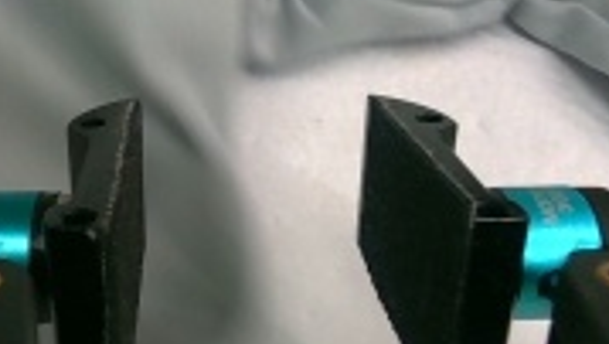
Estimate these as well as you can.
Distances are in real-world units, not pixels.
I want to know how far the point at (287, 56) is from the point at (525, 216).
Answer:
roughly 90 millimeters
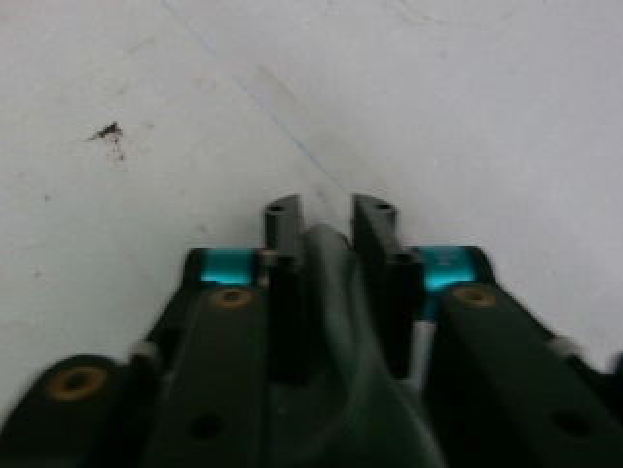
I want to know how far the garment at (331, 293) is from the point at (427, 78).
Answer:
roughly 78 millimeters
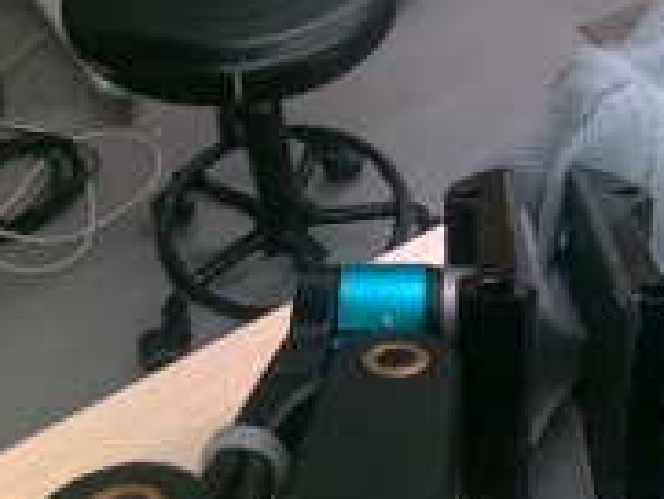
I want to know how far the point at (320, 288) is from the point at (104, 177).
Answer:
roughly 1279 millimeters
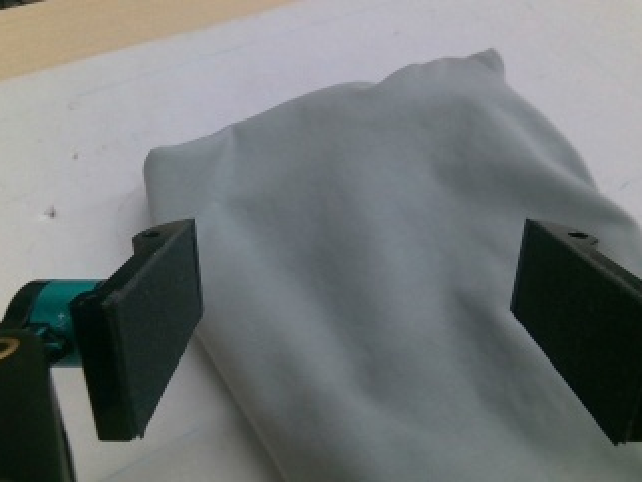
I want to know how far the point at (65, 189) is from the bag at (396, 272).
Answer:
roughly 154 millimeters
